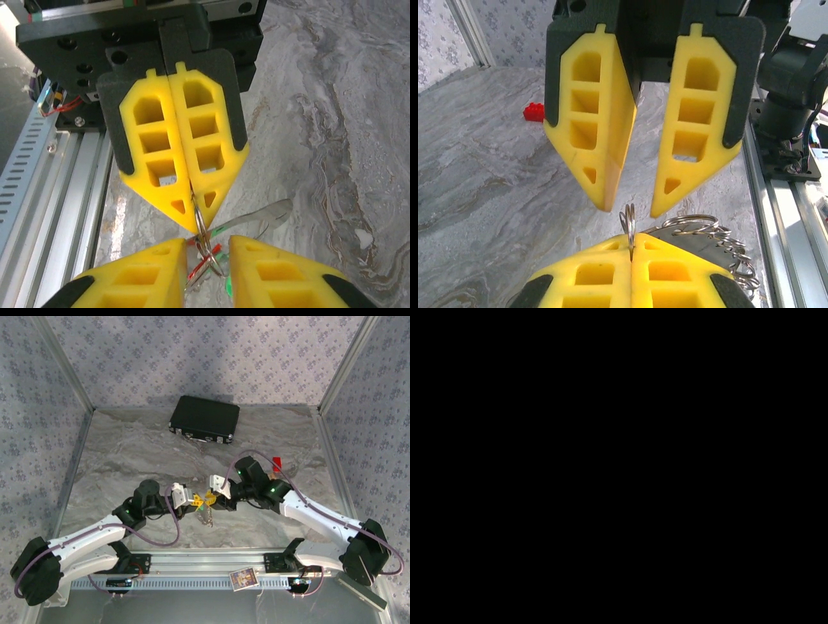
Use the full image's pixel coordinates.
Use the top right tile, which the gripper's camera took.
Operator: you're the gripper. is the red block at 533,112 less than 50 cm from your fingertips?
Robot: Yes
